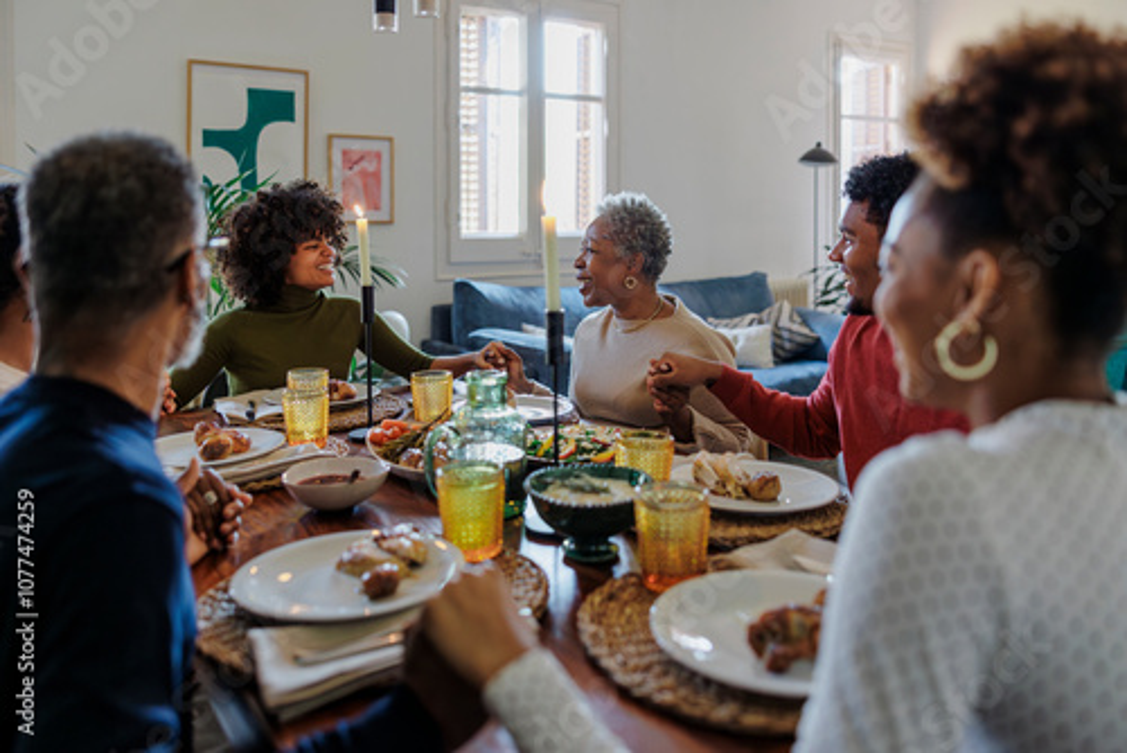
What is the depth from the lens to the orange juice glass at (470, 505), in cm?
118.3
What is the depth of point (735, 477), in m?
1.41
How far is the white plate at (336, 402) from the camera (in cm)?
222.1
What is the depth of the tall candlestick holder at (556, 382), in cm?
130.0
